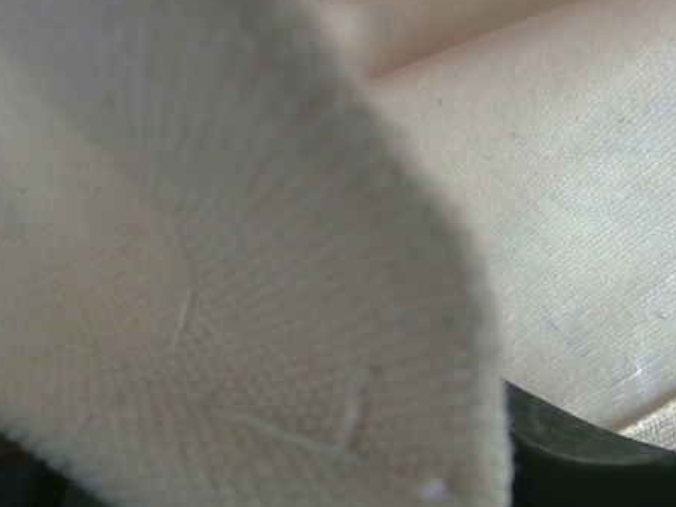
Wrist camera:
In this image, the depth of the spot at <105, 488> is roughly 2.7 inches.
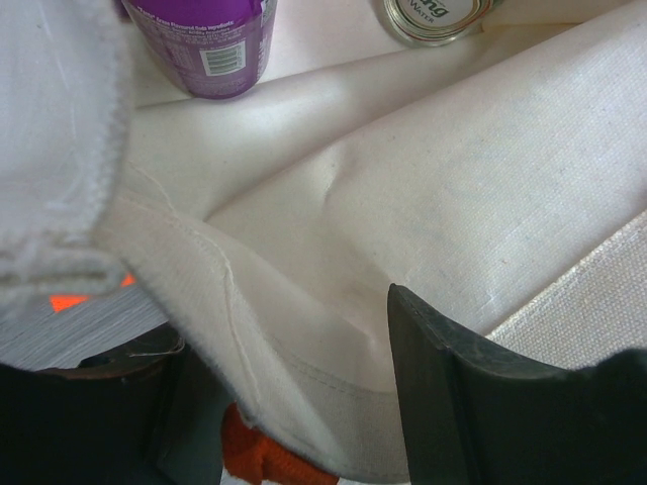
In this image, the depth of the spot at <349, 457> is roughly 5.1 inches.
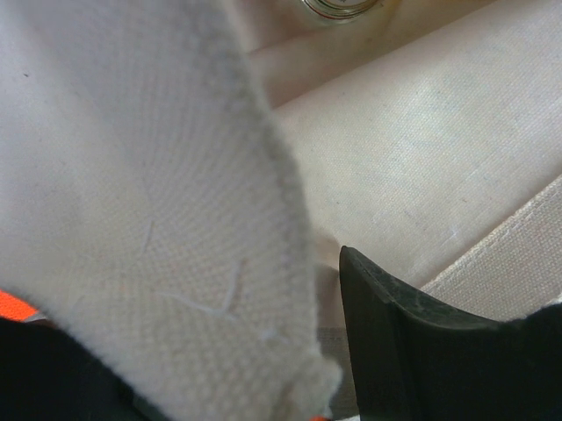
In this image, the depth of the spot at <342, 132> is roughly 7.3 inches.
